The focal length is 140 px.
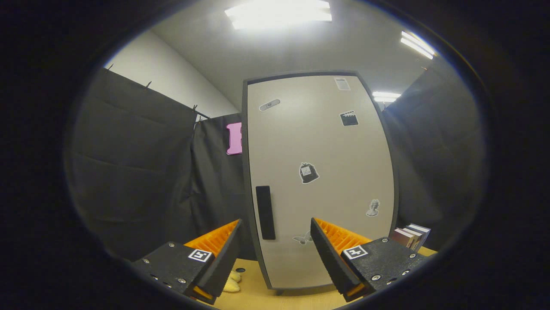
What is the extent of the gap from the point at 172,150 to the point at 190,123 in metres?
0.436

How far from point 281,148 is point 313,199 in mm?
142

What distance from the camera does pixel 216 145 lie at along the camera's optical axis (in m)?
1.194

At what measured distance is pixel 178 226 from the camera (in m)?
0.749

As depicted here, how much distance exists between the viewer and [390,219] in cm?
23.2

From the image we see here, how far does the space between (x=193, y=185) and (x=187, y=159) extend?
268 mm

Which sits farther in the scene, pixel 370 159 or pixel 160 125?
pixel 160 125

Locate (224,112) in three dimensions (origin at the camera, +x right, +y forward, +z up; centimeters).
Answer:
(-96.5, 224.8, 97.9)

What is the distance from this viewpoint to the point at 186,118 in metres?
1.143

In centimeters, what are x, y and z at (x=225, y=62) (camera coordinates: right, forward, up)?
(-80.6, 152.3, 171.0)

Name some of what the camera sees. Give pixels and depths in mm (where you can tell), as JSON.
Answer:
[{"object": "tan bench", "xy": [266, 297]}, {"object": "handle", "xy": [265, 212], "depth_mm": 282}, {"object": "cabinet door", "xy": [319, 181], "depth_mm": 283}]

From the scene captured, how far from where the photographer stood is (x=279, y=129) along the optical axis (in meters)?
0.316

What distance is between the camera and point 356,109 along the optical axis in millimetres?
292

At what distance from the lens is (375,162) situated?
266 millimetres

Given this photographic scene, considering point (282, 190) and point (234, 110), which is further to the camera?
point (234, 110)

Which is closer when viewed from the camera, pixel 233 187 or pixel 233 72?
pixel 233 187

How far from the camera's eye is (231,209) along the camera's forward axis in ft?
3.207

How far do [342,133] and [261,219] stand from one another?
282 mm
